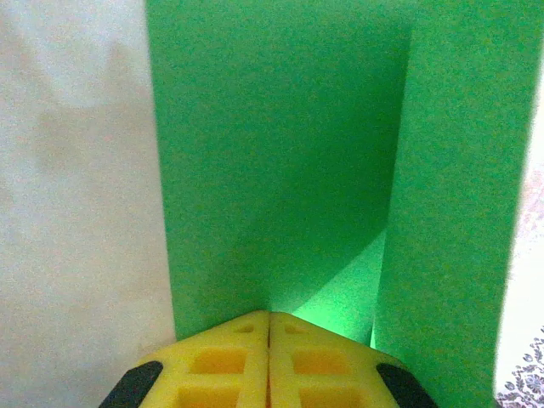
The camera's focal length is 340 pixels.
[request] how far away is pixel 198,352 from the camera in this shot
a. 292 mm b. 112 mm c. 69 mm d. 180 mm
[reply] c
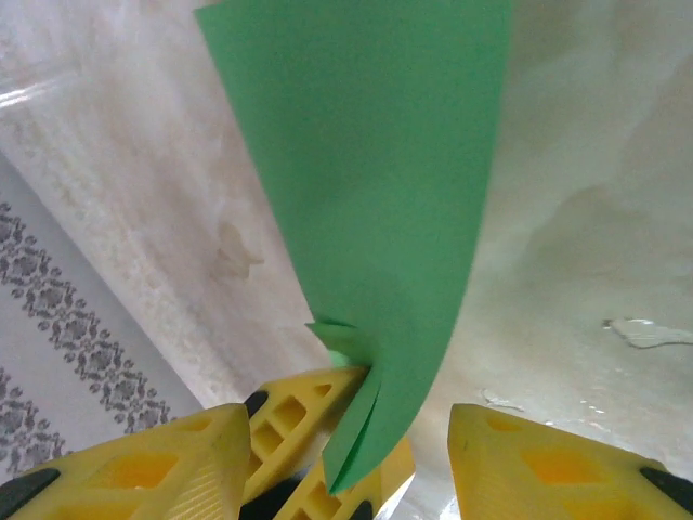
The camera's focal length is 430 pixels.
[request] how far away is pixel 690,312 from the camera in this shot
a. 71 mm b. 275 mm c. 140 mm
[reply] a
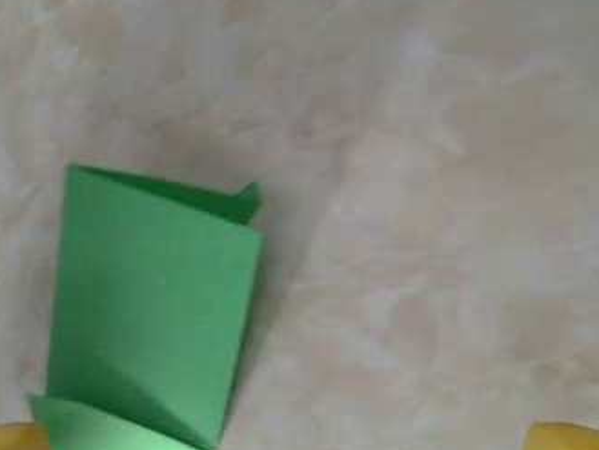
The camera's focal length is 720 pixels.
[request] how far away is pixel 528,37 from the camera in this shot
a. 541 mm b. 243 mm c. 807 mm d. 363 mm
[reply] b
